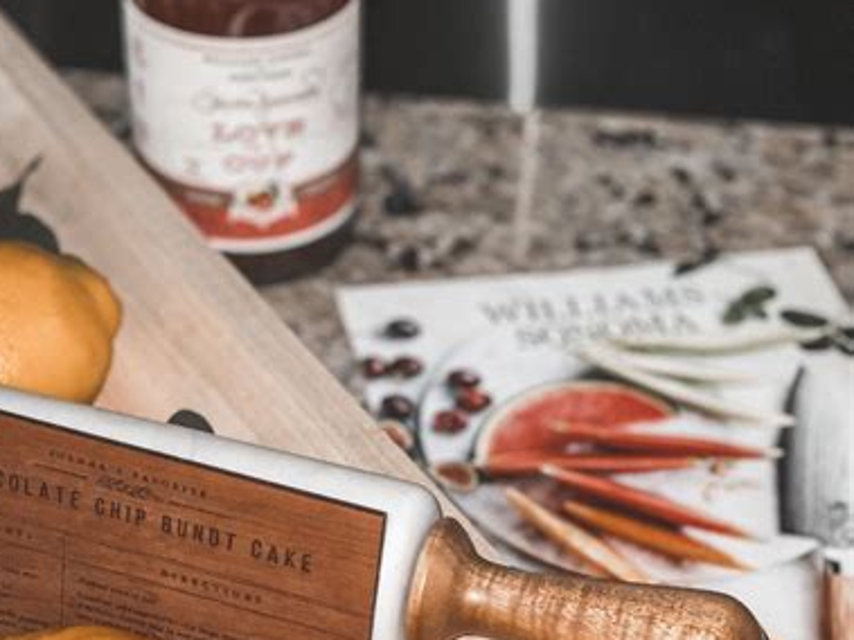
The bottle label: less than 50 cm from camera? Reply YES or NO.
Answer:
NO
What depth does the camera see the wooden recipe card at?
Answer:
82.5 cm
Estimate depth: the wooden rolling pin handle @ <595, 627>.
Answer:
80.8 cm
